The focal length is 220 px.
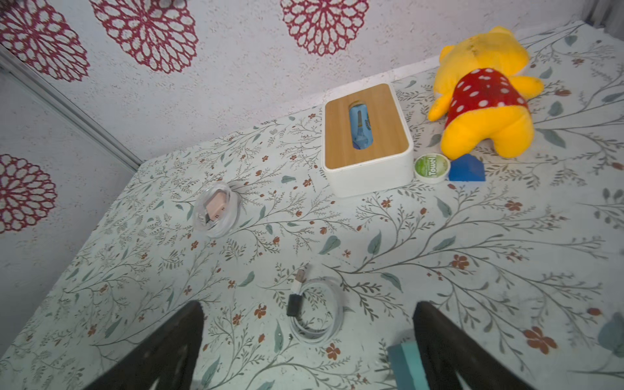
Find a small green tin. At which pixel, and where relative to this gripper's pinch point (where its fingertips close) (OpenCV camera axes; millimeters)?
(432, 168), offset (173, -81, 211)

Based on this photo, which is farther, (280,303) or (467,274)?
(280,303)

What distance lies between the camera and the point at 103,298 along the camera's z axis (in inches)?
16.22

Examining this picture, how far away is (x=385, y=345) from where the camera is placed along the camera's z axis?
0.720 ft

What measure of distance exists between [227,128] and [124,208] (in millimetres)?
345

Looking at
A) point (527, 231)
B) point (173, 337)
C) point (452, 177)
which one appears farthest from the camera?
point (452, 177)

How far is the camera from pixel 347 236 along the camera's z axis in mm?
305

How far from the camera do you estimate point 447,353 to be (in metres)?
0.075

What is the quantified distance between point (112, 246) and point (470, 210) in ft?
2.309

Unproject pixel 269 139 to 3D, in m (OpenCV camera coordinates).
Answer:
(-0.096, -0.116, 0.528)

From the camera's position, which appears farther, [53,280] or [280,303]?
[53,280]

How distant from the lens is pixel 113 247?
0.501 m

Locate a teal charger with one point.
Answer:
[405,364]

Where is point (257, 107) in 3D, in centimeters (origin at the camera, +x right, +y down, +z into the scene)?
(-14.2, -21.4, 59.7)

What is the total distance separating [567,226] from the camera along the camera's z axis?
0.223 meters

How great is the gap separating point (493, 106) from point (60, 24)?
832 mm

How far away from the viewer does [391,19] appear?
0.447m

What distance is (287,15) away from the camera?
45.0 centimetres

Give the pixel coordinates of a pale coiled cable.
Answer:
(317, 310)

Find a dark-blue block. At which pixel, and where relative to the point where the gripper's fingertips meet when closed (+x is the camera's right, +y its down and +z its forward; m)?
[465, 169], offset (0.206, -0.077, 0.191)

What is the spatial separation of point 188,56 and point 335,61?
1.133 ft
